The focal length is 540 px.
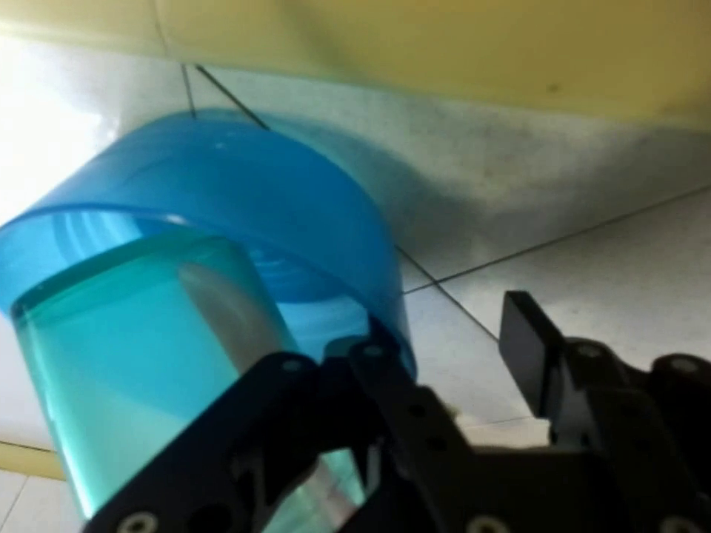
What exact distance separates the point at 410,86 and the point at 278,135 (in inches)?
1.53

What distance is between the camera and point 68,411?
0.455 ft

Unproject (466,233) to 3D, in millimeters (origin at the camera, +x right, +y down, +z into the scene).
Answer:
(34, -10, 168)

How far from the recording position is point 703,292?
0.172 meters

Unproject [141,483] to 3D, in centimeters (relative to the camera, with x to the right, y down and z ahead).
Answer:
(-3.4, 3.4, 8.5)

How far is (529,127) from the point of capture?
13.4cm

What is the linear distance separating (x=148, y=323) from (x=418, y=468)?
0.304 ft

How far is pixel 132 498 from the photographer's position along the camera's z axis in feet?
0.267

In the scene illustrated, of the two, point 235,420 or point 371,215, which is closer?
point 235,420

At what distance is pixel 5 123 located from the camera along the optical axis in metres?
0.160

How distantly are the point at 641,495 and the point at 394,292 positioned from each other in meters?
0.082

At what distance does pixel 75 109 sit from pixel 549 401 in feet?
0.492

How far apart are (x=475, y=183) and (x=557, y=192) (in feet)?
0.072

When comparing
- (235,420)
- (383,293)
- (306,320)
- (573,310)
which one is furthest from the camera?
(306,320)

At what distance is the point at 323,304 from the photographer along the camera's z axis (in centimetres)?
20.5

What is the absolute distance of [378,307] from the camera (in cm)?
13.5

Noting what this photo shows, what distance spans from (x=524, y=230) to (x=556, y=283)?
0.093 ft

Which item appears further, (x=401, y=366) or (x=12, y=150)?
(x=12, y=150)

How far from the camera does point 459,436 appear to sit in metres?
0.091

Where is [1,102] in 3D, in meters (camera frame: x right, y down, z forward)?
(-0.101, -0.047, 0.154)

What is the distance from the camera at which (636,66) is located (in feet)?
0.383

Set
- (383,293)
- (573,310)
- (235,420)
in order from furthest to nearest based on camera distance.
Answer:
(573,310), (383,293), (235,420)

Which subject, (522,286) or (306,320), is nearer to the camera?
(522,286)
